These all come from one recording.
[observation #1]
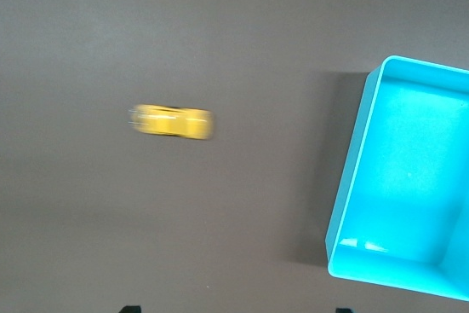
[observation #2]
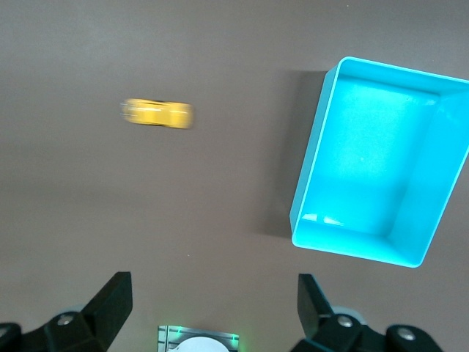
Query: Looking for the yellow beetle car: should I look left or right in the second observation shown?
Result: left
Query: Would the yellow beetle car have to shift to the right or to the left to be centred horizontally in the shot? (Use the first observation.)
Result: right
